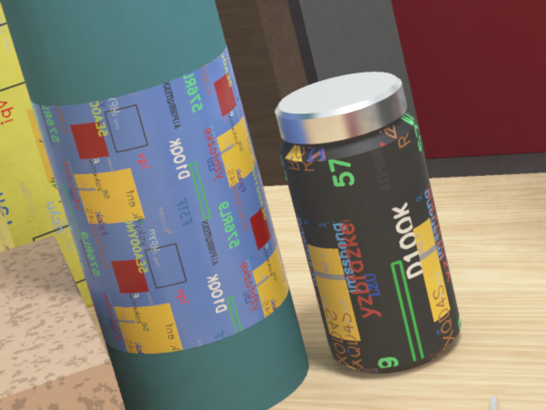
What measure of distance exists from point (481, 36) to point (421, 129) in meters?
0.302

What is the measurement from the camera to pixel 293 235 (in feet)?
2.845

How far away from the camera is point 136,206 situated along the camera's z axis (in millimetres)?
628

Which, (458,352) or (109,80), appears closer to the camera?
(109,80)

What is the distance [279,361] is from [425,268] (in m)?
0.077

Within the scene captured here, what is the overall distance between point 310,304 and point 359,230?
5.17 inches

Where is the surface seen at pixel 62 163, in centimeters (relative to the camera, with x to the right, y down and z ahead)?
(-8.9, -1.8, 63.8)

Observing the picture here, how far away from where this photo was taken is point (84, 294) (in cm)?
83.5

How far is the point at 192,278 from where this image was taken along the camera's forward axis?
639 mm

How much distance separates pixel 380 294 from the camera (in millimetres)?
651

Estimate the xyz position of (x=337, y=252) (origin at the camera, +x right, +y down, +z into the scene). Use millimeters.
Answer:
(28, 20, 649)

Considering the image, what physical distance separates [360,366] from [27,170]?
0.780 ft

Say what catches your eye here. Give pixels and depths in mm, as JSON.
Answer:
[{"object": "jar", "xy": [368, 222], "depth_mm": 641}]

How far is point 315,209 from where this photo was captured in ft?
2.122

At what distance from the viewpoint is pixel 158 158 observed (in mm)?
622

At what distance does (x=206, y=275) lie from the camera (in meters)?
0.641

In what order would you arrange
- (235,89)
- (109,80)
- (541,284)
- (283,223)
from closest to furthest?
(109,80)
(235,89)
(541,284)
(283,223)

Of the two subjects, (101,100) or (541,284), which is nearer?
(101,100)
